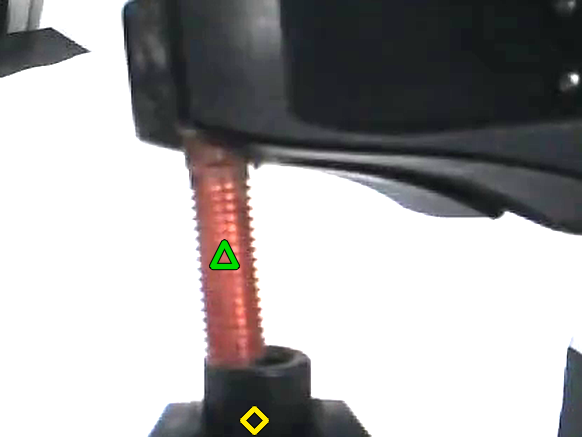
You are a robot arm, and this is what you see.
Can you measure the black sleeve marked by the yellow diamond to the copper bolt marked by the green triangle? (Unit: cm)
~2.5 centimetres
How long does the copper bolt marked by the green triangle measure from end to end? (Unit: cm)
Maybe 3.4 centimetres.
